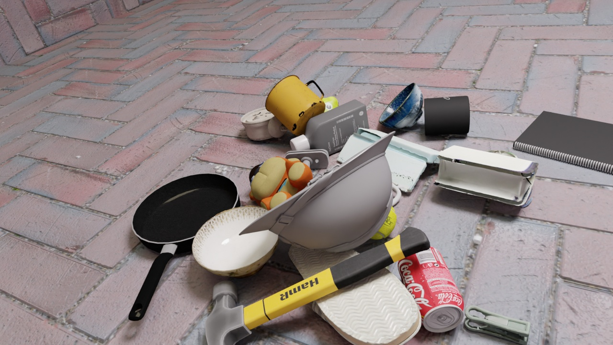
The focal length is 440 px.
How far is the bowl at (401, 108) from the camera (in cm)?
97.1
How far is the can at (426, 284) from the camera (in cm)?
58.4
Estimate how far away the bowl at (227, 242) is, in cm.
71.1
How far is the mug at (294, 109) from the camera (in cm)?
96.6
